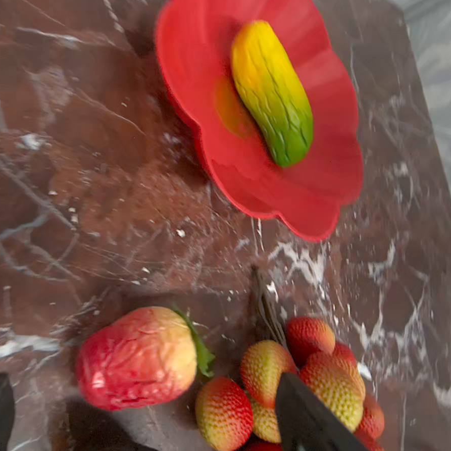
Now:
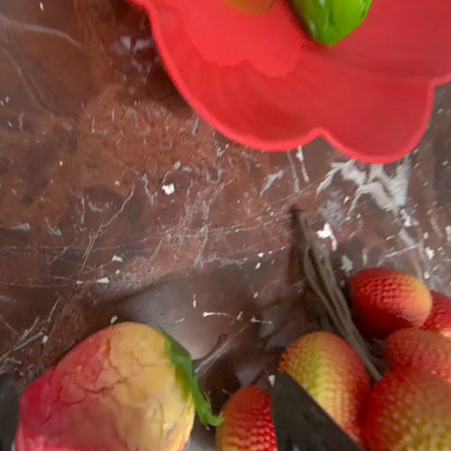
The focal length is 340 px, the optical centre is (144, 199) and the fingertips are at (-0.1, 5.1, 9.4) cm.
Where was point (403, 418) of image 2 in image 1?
[316, 380]
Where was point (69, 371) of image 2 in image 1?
[126, 323]
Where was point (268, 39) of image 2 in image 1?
[247, 155]
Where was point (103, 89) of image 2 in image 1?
[151, 161]
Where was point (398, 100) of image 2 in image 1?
[320, 207]
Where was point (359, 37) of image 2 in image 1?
[299, 168]
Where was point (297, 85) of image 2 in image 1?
[261, 186]
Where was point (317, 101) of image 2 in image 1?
[274, 197]
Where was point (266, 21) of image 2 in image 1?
[247, 144]
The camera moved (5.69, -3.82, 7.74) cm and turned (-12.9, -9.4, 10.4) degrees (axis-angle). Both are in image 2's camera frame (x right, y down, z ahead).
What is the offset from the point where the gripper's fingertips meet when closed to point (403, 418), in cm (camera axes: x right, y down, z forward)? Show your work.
Match in image 1: (316, 380)
Lens distortion: small
Without the rotation = (316, 380) rotated by (12.9, 9.4, -10.4) degrees = (400, 266)
Parallax in y = 266 - 418 = -152 px
Pixels from centre = 266 - 199 = 67 px
Depth = (focal length · move down - pixels from centre · move ahead) / parallax = (340 · (-3.82) - 67 · 7.74) / (-152) = (-1298.8 - 518.58) / (-152) = -1817.38 / (-152) = 12.0 cm
Right of the camera ≈ 9.2 cm
Down from the camera ≈ 7.2 cm
Offset = (right, down, depth) - fingertips = (9.2, 7.2, 12.0) - (-0.1, 5.1, 9.4) = (9.3, 2.1, 2.6) cm
Between the fingers? no
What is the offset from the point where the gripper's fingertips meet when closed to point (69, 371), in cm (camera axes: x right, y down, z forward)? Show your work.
Match in image 1: (126, 323)
Lens distortion: small
Without the rotation = (126, 323) rotated by (12.9, 9.4, -10.4) degrees = (196, 239)
Parallax in y = 239 - 371 = -132 px
Pixels from centre = 239 - 199 = 40 px
Depth = (focal length · move down - pixels from centre · move ahead) / parallax = (340 · (-3.82) - 40 · 7.74) / (-132) = (-1298.8 - 309.6) / (-132) = -1608.4 / (-132) = 12.2 cm
Right of the camera ≈ -2.7 cm
Down from the camera ≈ 5.8 cm
Offset = (right, down, depth) - fingertips = (-2.7, 5.8, 12.2) - (-0.1, 5.1, 9.4) = (-2.6, 0.7, 2.8) cm
Between the fingers? no
